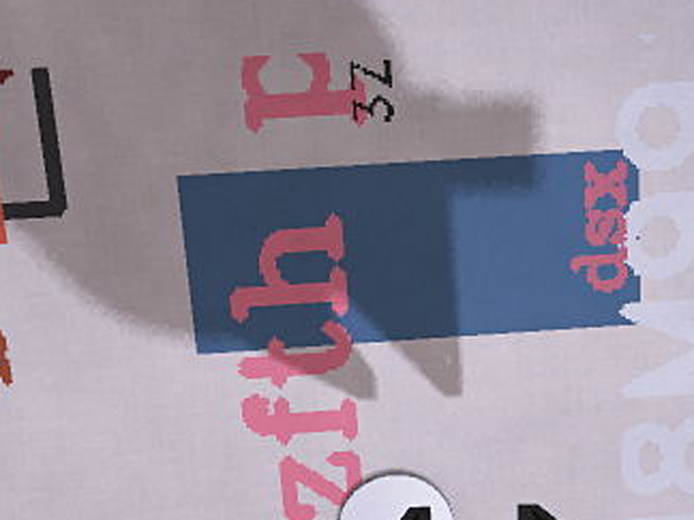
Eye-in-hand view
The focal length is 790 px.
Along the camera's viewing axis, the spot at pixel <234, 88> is 164 millimetres out.
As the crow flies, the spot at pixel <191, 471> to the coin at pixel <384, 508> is 43 millimetres.
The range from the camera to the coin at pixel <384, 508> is 170 millimetres.
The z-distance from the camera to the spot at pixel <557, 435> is 169 millimetres.
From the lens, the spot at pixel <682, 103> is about 160 millimetres away.
